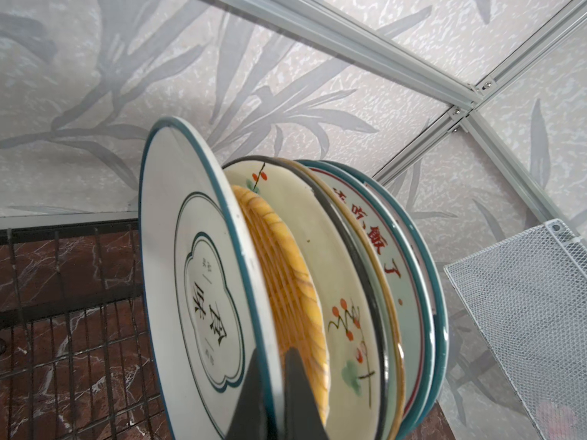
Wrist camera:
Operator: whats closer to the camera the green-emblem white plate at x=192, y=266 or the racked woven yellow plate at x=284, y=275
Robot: The racked woven yellow plate
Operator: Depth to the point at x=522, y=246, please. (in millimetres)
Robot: 509 millimetres
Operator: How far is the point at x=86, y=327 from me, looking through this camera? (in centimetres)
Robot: 35.0 centimetres
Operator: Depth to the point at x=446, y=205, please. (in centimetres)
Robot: 64.2 centimetres
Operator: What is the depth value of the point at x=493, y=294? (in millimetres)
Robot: 550 millimetres
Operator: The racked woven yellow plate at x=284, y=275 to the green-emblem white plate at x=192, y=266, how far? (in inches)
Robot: 2.6 inches
